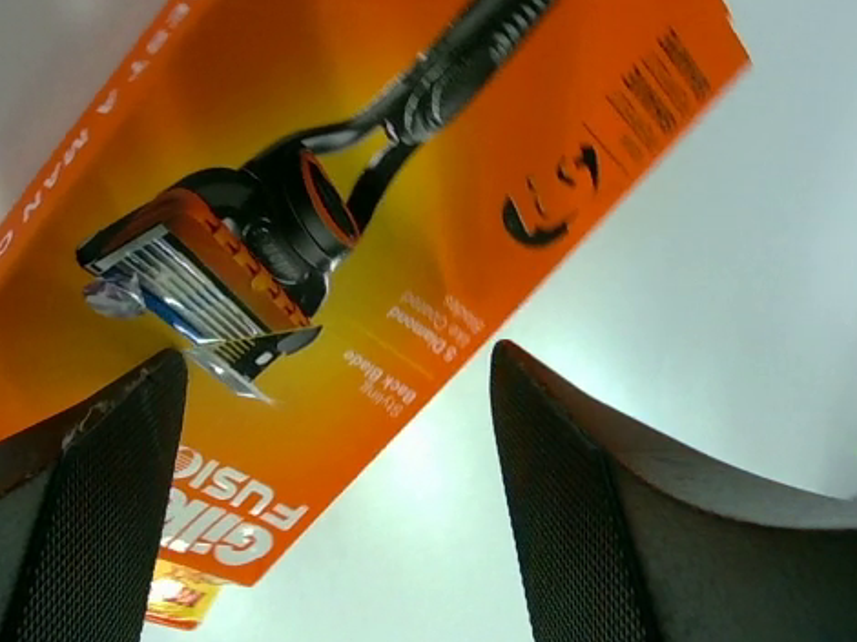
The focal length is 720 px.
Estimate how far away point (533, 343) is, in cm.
20.8
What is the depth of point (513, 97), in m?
0.138
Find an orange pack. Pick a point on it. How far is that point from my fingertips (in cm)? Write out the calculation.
Where the fingertips would meet: at (330, 359), depth ≈ 14.9 cm
Orange pack: at (440, 42), depth ≈ 12.9 cm
Forward = object depth − fingertip depth = 12.9 − 14.9 = -2.0 cm
Right of the fingertips ≈ 2.0 cm
Down from the fingertips ≈ -6.0 cm
Straight-line distance = √(forward² + right² + down²) = √((-2.0)² + 2.0² + (-6.0)²) = 6.6 cm
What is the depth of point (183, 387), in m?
0.145
